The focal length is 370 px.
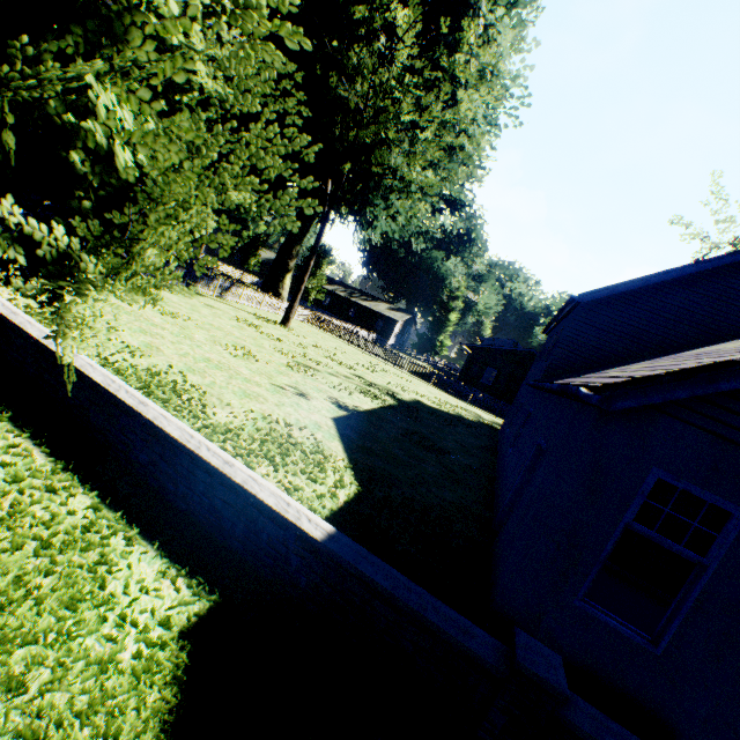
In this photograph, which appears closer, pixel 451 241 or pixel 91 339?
pixel 91 339

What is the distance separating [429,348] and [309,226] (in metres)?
30.3

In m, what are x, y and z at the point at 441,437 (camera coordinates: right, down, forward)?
(2.78, 2.65, 14.48)

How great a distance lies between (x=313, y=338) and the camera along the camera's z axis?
27344 millimetres

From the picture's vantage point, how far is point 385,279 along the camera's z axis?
6800 cm

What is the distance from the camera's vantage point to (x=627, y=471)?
4707mm

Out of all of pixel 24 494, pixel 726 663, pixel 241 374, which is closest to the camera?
pixel 24 494

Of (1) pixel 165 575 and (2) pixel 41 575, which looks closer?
(2) pixel 41 575

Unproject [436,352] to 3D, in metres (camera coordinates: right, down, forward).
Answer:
(11.33, -3.05, 63.03)

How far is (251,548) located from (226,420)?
3817 mm

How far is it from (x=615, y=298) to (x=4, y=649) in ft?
53.8

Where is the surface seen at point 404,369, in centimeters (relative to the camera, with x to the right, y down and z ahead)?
(324, -5, 3516)

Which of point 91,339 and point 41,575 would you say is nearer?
point 41,575

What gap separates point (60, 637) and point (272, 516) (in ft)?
6.05

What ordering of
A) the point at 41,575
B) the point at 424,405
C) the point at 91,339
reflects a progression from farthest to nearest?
the point at 424,405 > the point at 91,339 > the point at 41,575

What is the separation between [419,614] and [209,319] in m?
16.0

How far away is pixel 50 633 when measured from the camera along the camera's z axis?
273 centimetres

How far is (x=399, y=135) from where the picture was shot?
2094 centimetres

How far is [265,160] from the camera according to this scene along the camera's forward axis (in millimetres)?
3496

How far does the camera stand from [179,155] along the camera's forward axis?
9.01 feet

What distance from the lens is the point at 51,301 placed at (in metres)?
2.76

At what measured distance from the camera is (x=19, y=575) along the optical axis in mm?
2986

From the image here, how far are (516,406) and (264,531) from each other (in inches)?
689
